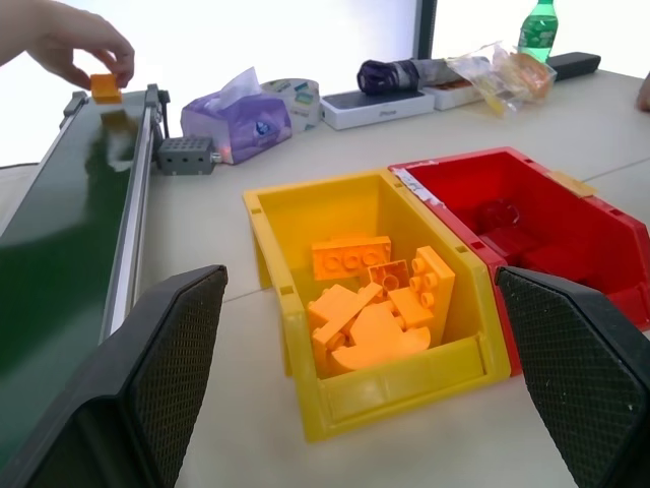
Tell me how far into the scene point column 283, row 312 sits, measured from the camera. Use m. I'd say 0.205 m.
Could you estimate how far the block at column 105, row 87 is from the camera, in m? The block at column 105, row 87 sits about 0.514 m away.
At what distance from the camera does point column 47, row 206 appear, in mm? Around 309 mm.
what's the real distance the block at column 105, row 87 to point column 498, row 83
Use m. They're about 0.590 m apart.
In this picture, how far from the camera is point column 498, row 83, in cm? Maybe 65.7 cm.
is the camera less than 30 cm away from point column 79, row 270 yep
